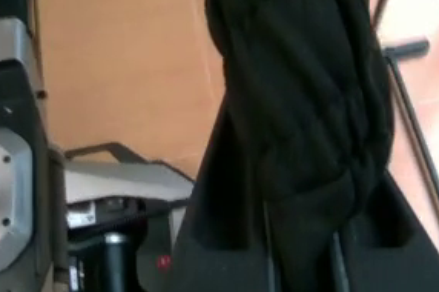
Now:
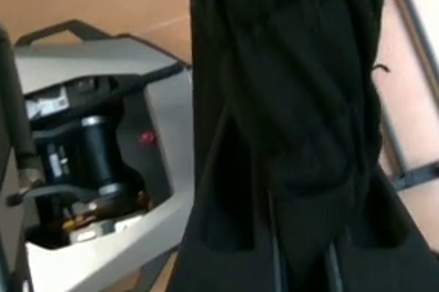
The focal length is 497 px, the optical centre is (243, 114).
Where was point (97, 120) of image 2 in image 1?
[120, 239]
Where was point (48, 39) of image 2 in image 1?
[89, 156]
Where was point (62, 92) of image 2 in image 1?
[91, 208]
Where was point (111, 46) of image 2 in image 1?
[144, 171]
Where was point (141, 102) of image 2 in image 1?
[165, 226]
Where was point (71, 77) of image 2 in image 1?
[103, 195]
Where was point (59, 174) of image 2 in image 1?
[75, 288]
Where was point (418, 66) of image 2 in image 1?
[435, 221]
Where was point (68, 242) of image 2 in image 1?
out of view
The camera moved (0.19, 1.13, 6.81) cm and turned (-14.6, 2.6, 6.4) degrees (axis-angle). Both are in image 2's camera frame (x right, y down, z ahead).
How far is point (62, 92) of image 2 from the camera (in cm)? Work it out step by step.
Match in image 1: (91, 208)
Lens distortion: small
With the camera's turn undone = (91, 208) rotated by (14.6, -2.6, -6.4) degrees = (74, 98)
Parallax in x = 74 - 62 = 12 px
Pixels from centre = 74 - 243 = -169 px
Depth = (focal length * move right - pixels from centre * move ahead) / parallax = (497 * 0.19 - (-169) * 6.81) / 12 = (94.43 - (-1150.89)) / 12 = 1245.32 / 12 = 103.8 cm
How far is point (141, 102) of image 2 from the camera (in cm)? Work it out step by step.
Match in image 1: (165, 226)
Lens distortion: small
With the camera's turn undone = (165, 226) rotated by (14.6, -2.6, -6.4) degrees = (150, 107)
Parallax in x = 150 - 141 = 9 px, too small to triangulate
Estimated depth ≈ 100.9 cm
